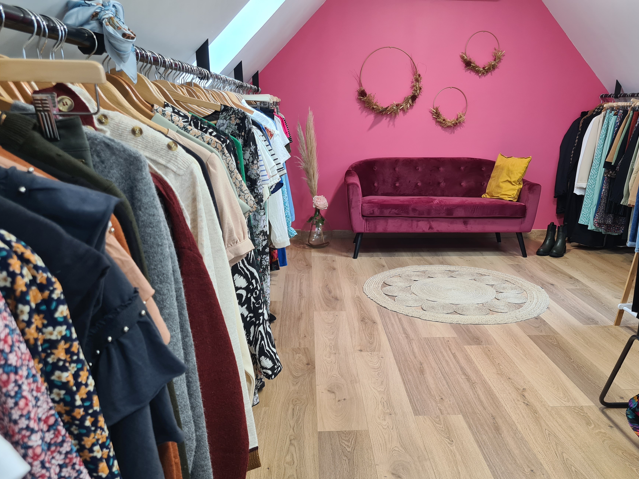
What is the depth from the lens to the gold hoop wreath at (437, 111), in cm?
492.8
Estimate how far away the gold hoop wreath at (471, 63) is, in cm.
482.6
